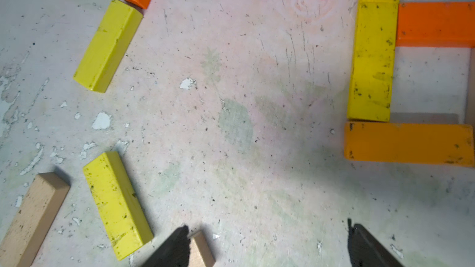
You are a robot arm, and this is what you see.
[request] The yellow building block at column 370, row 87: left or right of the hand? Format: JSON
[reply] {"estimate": "right"}
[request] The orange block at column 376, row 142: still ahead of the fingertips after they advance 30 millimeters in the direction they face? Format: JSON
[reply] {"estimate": true}
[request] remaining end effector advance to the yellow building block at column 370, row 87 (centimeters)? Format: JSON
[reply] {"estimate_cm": 9.4}
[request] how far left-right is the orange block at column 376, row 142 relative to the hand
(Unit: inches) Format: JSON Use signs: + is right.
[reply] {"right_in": 3.4}
